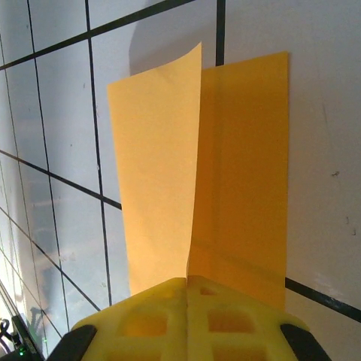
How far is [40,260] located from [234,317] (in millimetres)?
334

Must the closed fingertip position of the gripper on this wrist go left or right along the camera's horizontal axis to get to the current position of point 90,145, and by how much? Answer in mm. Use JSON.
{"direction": "left", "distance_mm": 61}

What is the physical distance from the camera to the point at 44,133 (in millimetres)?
260

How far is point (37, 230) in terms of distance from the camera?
0.334 meters

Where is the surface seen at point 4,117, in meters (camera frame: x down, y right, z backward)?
(-0.075, -0.210, -0.353)

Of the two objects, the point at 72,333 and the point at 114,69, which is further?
the point at 114,69

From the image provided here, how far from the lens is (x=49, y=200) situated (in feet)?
0.920

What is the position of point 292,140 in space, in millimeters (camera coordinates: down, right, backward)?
(-13, 35, -92)

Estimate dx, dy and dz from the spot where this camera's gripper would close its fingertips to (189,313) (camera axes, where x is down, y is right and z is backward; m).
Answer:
(-0.005, 0.000, 0.025)

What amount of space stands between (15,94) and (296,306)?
321 millimetres

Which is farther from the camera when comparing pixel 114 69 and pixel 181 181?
pixel 114 69

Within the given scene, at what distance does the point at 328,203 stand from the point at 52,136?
224 mm

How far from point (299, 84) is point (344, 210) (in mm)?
39

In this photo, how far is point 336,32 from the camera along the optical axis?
78mm

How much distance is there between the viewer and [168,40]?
0.410ft

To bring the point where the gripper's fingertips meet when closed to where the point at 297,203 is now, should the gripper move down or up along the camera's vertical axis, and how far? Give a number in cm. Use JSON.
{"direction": "up", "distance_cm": 2.8}

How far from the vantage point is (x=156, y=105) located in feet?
0.436

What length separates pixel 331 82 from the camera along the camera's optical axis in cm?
8.1

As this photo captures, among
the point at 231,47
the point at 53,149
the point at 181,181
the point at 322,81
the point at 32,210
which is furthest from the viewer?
the point at 32,210

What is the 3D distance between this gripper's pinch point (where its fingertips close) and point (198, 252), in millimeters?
40

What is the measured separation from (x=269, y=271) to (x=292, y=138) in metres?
0.048

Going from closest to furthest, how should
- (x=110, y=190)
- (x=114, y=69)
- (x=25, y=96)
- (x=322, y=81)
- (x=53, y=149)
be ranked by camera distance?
1. (x=322, y=81)
2. (x=114, y=69)
3. (x=110, y=190)
4. (x=53, y=149)
5. (x=25, y=96)

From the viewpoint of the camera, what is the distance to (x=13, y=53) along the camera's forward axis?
0.283m

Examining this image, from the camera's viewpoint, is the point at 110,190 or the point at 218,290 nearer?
the point at 218,290

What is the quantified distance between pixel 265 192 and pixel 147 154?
0.208ft

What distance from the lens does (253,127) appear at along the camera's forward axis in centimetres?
10.2

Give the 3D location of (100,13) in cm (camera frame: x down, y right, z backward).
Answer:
(-9.0, -4.3, -16.0)
